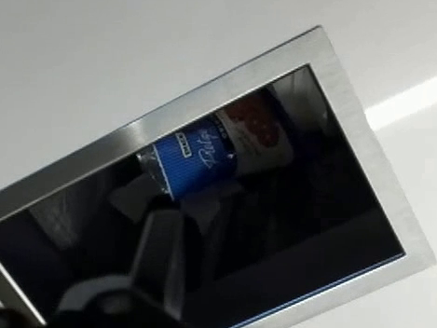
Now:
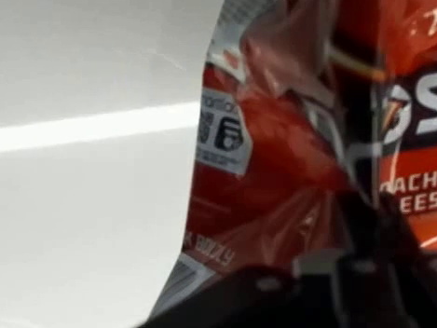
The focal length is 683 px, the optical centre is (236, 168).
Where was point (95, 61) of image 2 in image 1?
out of view
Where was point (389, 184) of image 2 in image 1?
moved
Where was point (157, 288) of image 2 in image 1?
out of view
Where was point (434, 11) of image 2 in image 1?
out of view
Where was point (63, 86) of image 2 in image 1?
out of view
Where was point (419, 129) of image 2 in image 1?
out of view
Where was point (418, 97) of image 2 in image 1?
out of view
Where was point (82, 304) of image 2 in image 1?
out of view
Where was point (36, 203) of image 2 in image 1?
out of view
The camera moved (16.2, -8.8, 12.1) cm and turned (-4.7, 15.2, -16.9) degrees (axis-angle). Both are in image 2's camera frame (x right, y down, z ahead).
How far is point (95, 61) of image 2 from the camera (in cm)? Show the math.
Match in image 1: out of view, so can't triangulate
Estimated depth ≈ 29.1 cm
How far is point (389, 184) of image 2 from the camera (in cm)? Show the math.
Match in image 1: it moved, so can't triangulate
Estimated depth ≈ 15.4 cm
